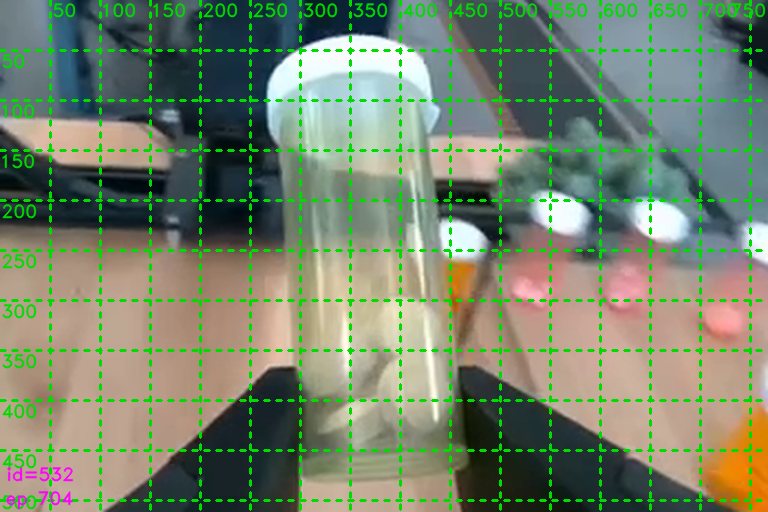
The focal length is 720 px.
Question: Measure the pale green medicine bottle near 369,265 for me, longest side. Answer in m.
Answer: 0.07 m

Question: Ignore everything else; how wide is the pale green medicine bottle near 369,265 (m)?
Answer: 0.02 m

